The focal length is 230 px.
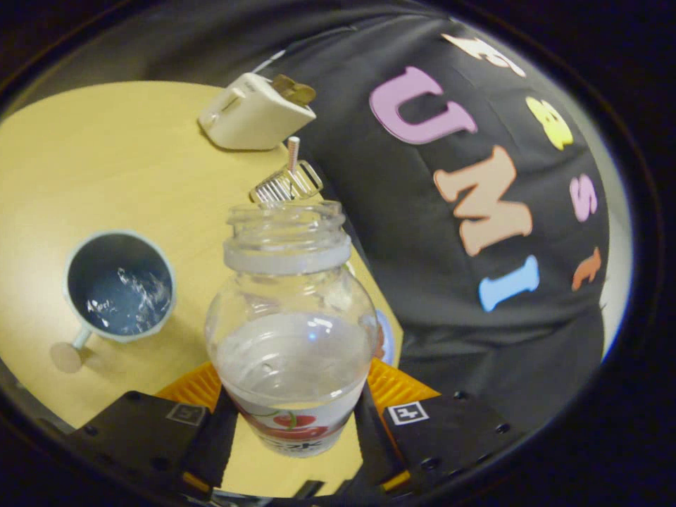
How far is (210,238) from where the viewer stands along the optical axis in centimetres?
28.1

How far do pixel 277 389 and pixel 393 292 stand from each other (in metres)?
0.878

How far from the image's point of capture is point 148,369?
5.39 inches

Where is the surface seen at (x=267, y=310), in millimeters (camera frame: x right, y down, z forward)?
(-23, 22, 73)

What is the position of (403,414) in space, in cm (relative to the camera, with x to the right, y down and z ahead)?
(2.9, 6.8, 6.4)

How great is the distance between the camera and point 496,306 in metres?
0.782

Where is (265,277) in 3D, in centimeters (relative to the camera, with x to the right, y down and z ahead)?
(-2.4, 0.9, 7.2)

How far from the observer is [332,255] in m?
0.077

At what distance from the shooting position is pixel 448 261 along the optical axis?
78.9 cm

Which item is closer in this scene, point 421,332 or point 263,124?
point 263,124

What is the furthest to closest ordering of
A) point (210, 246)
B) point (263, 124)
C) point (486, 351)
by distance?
point (486, 351)
point (263, 124)
point (210, 246)

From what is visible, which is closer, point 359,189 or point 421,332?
point 359,189

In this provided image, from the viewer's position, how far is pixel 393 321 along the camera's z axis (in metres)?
0.774

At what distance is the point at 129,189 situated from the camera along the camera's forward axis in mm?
188

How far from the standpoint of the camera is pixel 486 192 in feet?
2.107

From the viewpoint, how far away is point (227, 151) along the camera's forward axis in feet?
1.268

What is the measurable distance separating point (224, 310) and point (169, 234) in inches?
8.91

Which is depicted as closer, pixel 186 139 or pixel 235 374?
pixel 235 374

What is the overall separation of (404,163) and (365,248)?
0.388 meters

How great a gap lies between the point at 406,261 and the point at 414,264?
0.106 ft

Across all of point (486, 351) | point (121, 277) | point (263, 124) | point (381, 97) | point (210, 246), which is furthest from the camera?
point (486, 351)

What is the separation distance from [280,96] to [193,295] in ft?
1.334

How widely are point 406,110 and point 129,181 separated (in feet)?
2.558
